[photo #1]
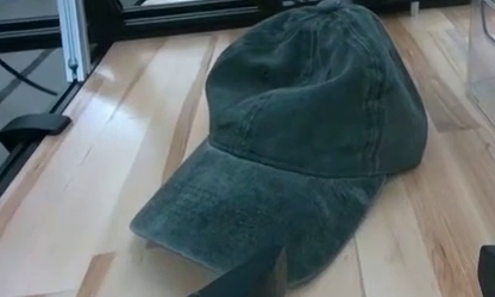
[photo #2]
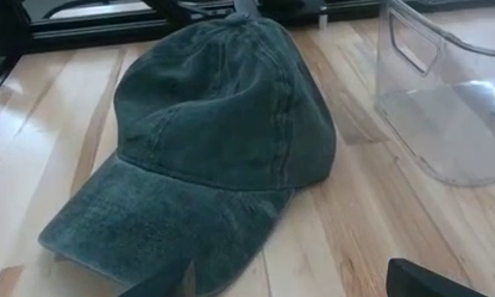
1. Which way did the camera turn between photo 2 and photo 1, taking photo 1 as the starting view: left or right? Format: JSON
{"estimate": "right"}
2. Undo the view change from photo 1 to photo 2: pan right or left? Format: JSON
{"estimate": "left"}
